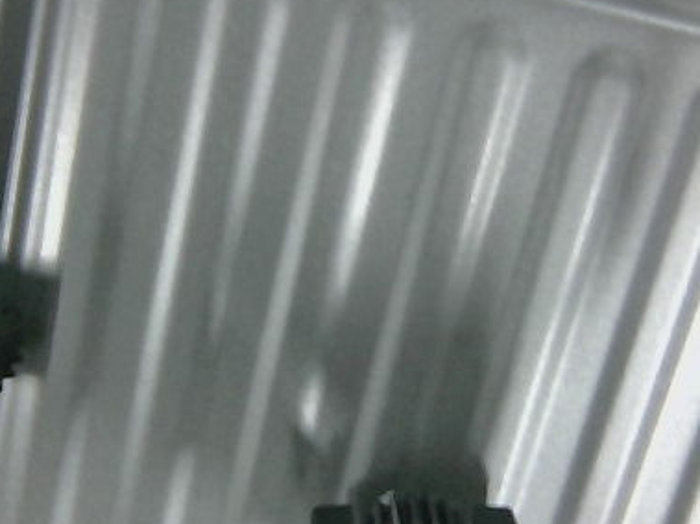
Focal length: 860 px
**Question:** If I'm looking through this camera, how far away is the spot at pixel column 462, row 452? (Unit: cm) Format: JSON
**Answer:** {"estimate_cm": 15.7}

**Question:** How much distance separates the camera from the spot at pixel column 89, row 395? (Unit: cm) Format: JSON
**Answer:** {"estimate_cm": 15.5}

**Question:** How far does the camera sit from the spot at pixel column 531, row 24? (Unit: cm) Format: JSON
**Answer:** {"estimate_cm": 13.9}

**Question:** Depth reading at the spot at pixel column 76, row 460? (Unit: cm) Format: JSON
**Answer:** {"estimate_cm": 15.7}

**Question:** Find the depth of the spot at pixel column 235, row 377. (Unit: cm) Format: JSON
**Answer:** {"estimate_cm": 15.4}

**Question:** Length of the straight line joining the spot at pixel column 531, row 24 and the spot at pixel column 462, row 452? (Unit: cm) Format: JSON
**Answer:** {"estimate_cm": 7.6}

